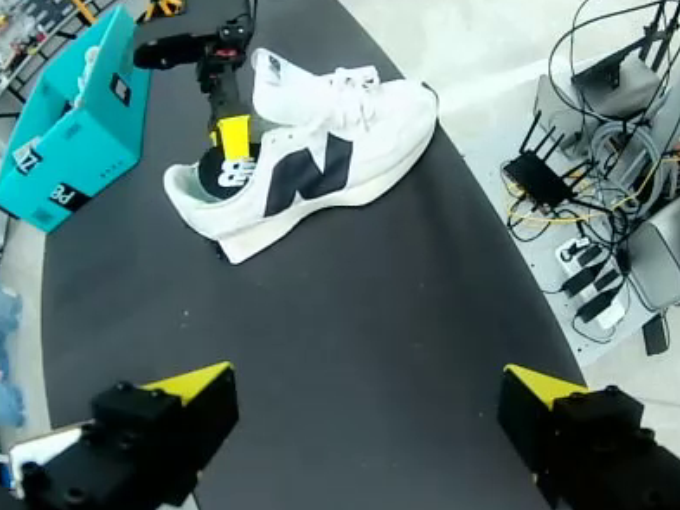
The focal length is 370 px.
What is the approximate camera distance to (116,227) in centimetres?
48.5

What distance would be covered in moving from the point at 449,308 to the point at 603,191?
887 millimetres

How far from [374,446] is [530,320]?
178 millimetres

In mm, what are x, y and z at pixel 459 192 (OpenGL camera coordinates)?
(121, 63, -352)

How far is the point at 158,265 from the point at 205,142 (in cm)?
18.8

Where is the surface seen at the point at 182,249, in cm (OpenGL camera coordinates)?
(-19.7, 0.6, -42.6)

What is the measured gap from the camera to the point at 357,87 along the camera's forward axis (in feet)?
1.087

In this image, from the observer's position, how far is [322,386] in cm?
32.3

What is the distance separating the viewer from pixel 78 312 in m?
0.453

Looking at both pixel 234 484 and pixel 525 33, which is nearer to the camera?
pixel 234 484

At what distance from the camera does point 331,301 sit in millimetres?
349

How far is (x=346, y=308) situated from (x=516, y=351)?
0.162 metres

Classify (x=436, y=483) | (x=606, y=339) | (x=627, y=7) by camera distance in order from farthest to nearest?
(x=627, y=7)
(x=606, y=339)
(x=436, y=483)

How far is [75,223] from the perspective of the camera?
1.736 feet

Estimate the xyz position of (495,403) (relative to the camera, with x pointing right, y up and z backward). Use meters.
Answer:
(0.132, -0.129, -0.275)

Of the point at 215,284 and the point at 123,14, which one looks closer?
the point at 215,284

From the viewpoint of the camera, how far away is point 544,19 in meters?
1.382

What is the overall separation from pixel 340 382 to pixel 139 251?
0.328m

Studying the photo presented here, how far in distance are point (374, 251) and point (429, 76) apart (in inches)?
52.86

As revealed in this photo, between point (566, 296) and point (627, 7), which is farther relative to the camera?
point (627, 7)

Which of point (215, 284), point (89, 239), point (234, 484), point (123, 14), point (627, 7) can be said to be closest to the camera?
point (234, 484)

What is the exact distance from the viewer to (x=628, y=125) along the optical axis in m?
0.709

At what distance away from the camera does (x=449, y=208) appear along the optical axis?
35.0 cm
